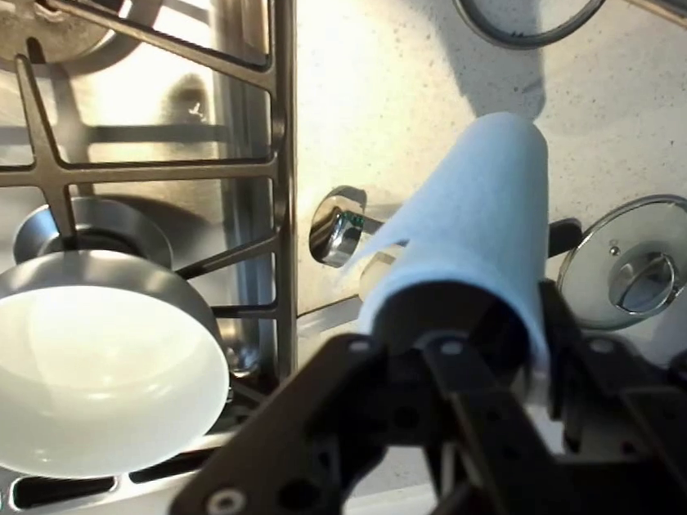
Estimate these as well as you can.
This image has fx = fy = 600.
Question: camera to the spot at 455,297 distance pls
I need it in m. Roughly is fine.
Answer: Approx. 0.15 metres.

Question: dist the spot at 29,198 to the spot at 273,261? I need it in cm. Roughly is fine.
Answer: Approx. 17 centimetres.

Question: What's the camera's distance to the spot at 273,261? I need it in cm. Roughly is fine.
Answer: Approx. 47 centimetres.

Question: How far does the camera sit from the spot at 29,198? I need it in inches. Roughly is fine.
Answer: Approx. 18 inches.

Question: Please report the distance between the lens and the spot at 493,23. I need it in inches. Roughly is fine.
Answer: Approx. 17 inches.

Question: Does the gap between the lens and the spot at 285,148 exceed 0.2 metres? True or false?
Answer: True.

